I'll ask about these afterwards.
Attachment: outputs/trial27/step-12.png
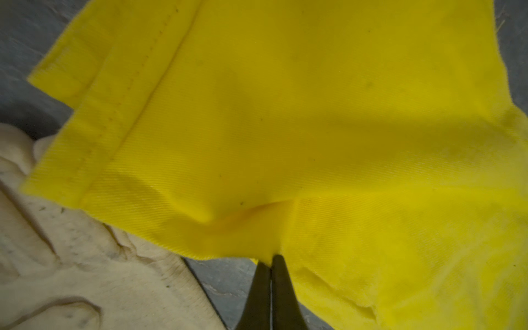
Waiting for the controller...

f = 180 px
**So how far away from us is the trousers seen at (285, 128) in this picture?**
101 millimetres

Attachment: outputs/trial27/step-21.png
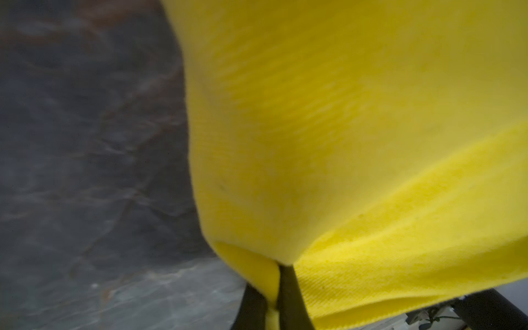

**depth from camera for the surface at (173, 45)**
52 millimetres

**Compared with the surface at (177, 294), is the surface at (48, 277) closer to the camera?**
yes

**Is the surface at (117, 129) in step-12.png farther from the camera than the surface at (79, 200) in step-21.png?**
yes

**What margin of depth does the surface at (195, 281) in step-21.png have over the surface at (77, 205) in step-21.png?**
36 millimetres

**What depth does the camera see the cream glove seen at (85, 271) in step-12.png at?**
115 millimetres

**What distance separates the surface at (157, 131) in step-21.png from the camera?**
60 millimetres

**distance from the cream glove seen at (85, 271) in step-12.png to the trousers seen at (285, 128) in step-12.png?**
148 millimetres

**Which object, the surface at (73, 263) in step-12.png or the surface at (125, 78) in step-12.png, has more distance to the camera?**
the surface at (73, 263) in step-12.png

